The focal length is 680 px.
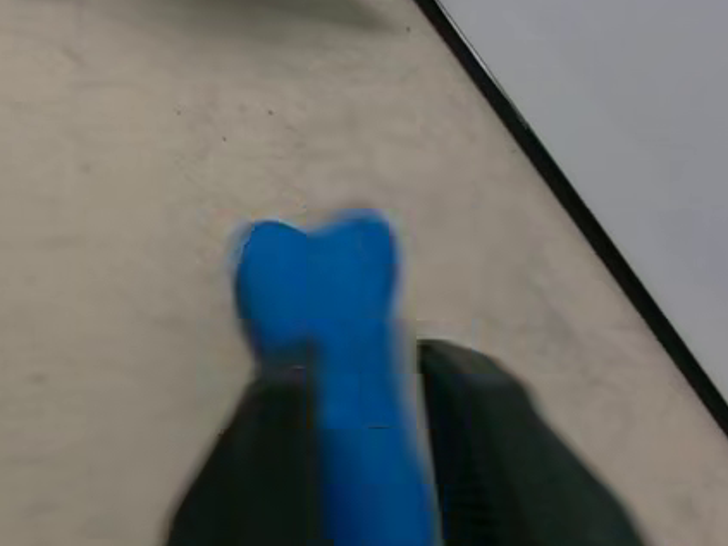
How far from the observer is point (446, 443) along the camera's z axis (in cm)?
8.5

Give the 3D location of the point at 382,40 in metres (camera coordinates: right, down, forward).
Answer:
(0.006, -0.073, 0.217)

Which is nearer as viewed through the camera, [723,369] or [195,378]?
[195,378]

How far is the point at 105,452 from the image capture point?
0.391 ft

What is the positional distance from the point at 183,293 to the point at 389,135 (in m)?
0.08

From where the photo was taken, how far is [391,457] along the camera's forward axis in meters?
0.11

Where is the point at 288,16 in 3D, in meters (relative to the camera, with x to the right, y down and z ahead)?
(-0.023, -0.078, 0.208)

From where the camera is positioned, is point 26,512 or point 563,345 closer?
point 26,512

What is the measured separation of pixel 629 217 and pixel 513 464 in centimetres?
13.2

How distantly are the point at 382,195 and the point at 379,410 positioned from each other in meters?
0.08

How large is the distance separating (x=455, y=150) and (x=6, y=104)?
12.0 centimetres

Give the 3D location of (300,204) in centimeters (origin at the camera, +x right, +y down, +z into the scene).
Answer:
(-1.6, -1.7, 16.8)

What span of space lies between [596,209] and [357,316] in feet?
0.31

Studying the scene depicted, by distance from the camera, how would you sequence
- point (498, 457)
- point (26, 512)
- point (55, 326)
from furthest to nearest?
1. point (55, 326)
2. point (26, 512)
3. point (498, 457)

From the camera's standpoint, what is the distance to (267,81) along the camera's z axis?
18.9cm

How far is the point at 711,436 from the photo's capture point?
0.17 metres

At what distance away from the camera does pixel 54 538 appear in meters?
0.11

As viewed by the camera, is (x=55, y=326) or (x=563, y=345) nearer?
(x=55, y=326)

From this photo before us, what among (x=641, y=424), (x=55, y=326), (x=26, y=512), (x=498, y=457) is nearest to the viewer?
(x=498, y=457)

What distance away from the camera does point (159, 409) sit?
128 mm

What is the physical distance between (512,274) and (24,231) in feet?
0.39

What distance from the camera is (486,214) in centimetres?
18.8

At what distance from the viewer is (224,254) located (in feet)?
0.50
